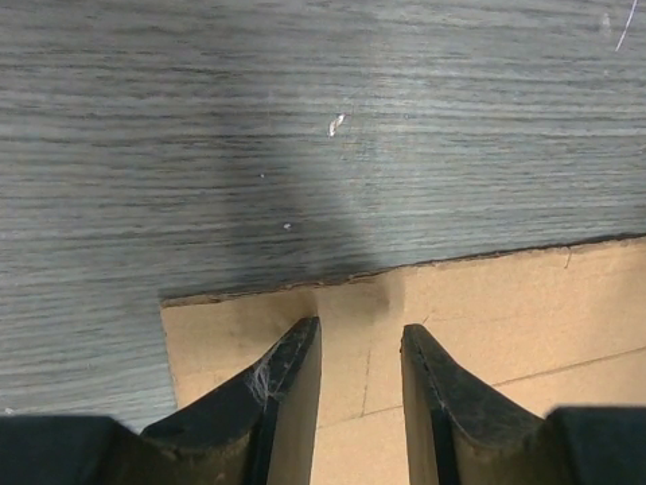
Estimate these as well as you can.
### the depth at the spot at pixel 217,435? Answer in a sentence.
It's 7.0 centimeters away.

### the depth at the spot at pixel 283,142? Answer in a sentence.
It's 12.4 centimeters away.

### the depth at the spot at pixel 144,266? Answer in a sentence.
It's 13.1 centimeters away.

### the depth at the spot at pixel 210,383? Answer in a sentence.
It's 15.4 centimeters away.

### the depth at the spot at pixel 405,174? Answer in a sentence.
It's 13.7 centimeters away.

